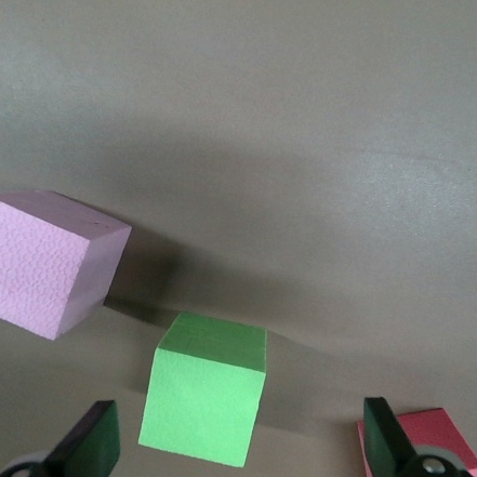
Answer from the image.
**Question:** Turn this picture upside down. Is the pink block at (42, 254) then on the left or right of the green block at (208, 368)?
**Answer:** right

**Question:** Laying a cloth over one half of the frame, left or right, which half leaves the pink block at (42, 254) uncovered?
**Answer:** right

